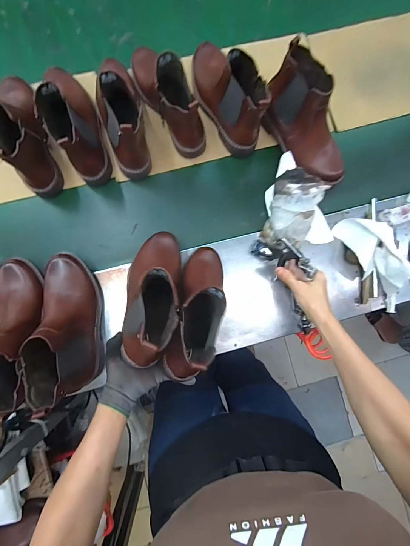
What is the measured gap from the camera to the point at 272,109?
56.8 cm

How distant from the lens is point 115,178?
612mm

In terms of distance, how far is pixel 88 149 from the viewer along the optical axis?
1.663 ft

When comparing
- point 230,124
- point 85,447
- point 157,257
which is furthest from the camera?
point 230,124

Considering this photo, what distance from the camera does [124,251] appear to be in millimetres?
602

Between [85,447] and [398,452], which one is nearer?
[398,452]

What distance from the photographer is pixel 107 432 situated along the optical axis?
41.5 cm

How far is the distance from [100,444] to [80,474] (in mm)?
42

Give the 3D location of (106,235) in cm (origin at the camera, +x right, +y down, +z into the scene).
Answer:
(-22.0, -8.4, 60.8)

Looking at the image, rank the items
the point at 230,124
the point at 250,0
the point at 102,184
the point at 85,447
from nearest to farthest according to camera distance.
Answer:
the point at 85,447 < the point at 230,124 < the point at 102,184 < the point at 250,0

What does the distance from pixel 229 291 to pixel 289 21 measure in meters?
0.758

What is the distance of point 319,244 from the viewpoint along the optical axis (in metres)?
0.595

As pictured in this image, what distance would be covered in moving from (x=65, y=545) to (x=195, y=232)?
532 mm

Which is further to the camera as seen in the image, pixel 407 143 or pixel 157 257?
pixel 407 143

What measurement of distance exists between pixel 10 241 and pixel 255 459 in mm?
625

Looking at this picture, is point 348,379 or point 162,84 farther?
point 162,84

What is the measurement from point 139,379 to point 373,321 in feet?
4.336

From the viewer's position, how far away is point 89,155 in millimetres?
516

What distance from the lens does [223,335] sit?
0.569m

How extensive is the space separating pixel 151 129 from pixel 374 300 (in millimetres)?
631

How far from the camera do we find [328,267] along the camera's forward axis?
1.910 feet

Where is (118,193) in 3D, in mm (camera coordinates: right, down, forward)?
(-196, -180, 613)

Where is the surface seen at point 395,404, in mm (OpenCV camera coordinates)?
(252, 174, 358)
